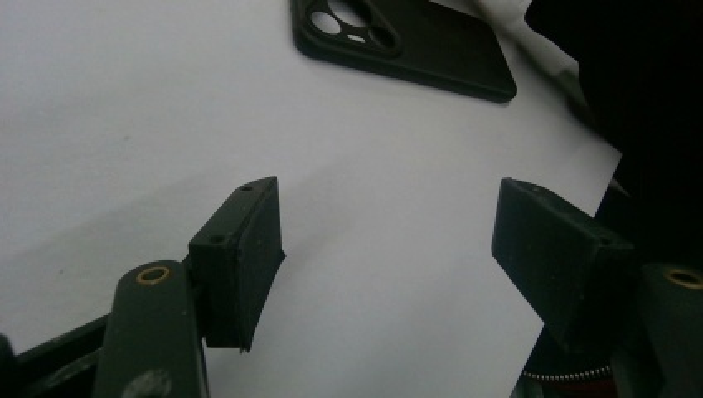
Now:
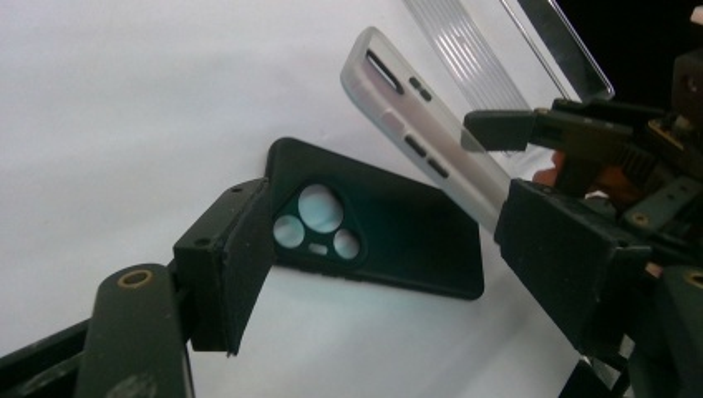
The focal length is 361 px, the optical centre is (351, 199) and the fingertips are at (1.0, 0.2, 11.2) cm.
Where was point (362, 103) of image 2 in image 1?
out of view
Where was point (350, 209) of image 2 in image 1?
[376, 11]
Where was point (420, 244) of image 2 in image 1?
[447, 47]
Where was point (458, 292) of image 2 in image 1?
[495, 90]
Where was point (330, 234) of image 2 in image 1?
[364, 28]
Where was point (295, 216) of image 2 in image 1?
[327, 12]
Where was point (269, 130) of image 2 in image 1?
out of view
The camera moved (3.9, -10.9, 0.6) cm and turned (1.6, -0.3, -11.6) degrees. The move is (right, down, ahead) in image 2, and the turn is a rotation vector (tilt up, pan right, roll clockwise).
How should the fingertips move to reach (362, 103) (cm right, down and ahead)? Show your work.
In image 1: out of view, so can't triangulate
Depth by eye ≈ 12.9 cm
Right of the camera = (x - centre x) × depth / focal length = (362 - 351) × 12.9 / 361 = 0.4 cm
Down from the camera = (y - centre y) × depth / focal length = (103 - 199) × 12.9 / 361 = -3.4 cm
From the fingertips = (right, down, depth) - fingertips = (0.4, -3.4, 12.9) - (1.0, 0.2, 11.2) = (-0.6, -3.6, 1.7) cm
Between the fingers? no
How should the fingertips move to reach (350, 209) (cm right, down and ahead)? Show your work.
In image 1: (376, 11)
Lens distortion: small
Without the rotation = (376, 11) rotated by (-1.6, 0.3, 11.6) degrees = (413, 32)
Shift in y = 32 - 209 = -177 px
Pixels from centre = 32 - 199 = -167 px
Depth = (focal length × move down - pixels from centre × move ahead) / shift = (361 × (-10.9) - (-167) × 0.6) / (-177) = (-3934.9 - (-100.2)) / (-177) = -3834.7 / (-177) = 21.7 cm
Right of the camera = (x - centre x) × depth / focal length = (350 - 351) × 21.7 / 361 = -0.1 cm
Down from the camera = (y - centre y) × depth / focal length = (209 - 199) × 21.7 / 361 = 0.6 cm
From the fingertips = (right, down, depth) - fingertips = (-0.1, 0.6, 21.7) - (1.0, 0.2, 11.2) = (-1.1, 0.4, 10.5) cm
Between the fingers? no
